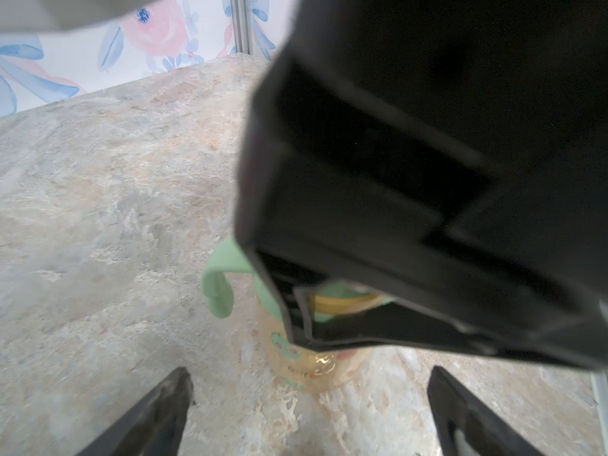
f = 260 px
The surface at (95,91) and the surface at (64,152) differ in depth, and the closer of them is the surface at (64,152).
The surface at (386,380) and the surface at (182,135) differ in depth, and the closer of them is the surface at (386,380).
The surface at (459,376) and the surface at (134,160) differ in depth, and the closer of them is the surface at (459,376).
The distance from the camera to the surface at (438,393) is 86mm.
